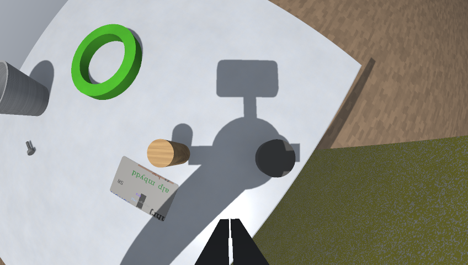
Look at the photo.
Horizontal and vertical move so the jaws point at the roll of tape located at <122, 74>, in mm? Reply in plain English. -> 135 millimetres left and 114 millimetres up to line up with the roll of tape.
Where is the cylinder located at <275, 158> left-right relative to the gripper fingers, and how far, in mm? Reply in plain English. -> About 52 millimetres right, I think.
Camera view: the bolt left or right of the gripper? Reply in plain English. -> Left.
